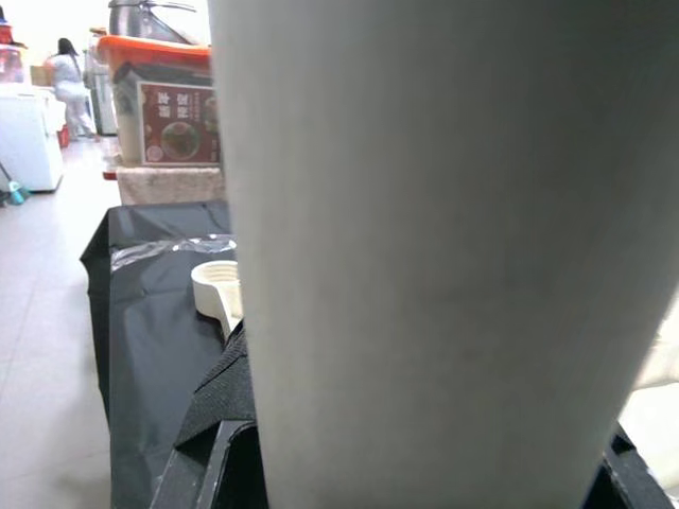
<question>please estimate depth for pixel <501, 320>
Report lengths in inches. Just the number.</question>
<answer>1.8</answer>
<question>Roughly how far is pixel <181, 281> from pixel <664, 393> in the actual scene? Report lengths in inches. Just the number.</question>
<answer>16.9</answer>
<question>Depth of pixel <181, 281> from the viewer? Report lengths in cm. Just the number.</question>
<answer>44.8</answer>
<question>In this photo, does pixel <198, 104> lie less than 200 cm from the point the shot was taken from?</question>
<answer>Yes.</answer>
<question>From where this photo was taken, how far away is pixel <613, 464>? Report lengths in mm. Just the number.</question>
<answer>59</answer>
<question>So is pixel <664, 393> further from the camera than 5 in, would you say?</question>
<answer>Yes.</answer>
